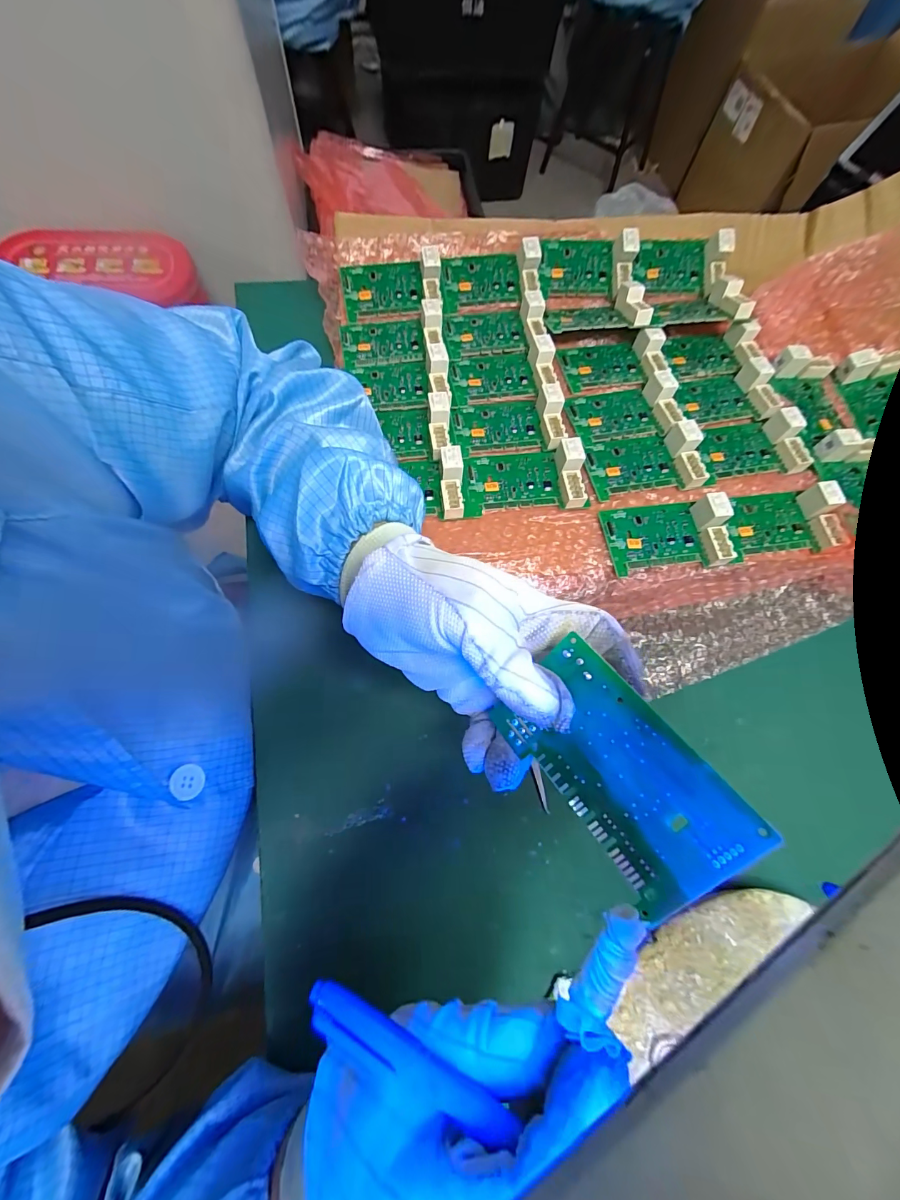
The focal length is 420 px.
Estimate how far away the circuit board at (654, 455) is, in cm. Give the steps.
Edge pixels: (585, 469), (699, 452)
Actual size ≈ 9.8 cm
Size in pixels = √((699 − 585)² + (469 − 452)²) = 115 px
Distance = focal length × actual size / size in pixels = 420 × 9.8 / 115 = 35.8 cm
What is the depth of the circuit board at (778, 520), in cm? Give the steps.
Edge pixels: (729, 536), (841, 526)
Actual size ≈ 9.3 cm
Size in pixels = √((841 − 729)² + (536 − 526)²) = 112 px
Distance = focal length × actual size / size in pixels = 420 × 9.3 / 112 = 34.9 cm
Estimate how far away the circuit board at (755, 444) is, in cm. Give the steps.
Edge pixels: (697, 449), (805, 428)
Actual size ≈ 9.8 cm
Size in pixels = √((805 − 697)² + (449 − 428)²) = 110 px
Distance = focal length × actual size / size in pixels = 420 × 9.8 / 110 = 37.4 cm
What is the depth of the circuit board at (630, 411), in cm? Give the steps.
Edge pixels: (567, 417), (678, 383)
Actual size ≈ 10.4 cm
Size in pixels = √((678 − 567)² + (417 − 383)²) = 116 px
Distance = focal length × actual size / size in pixels = 420 × 10.4 / 116 = 37.7 cm
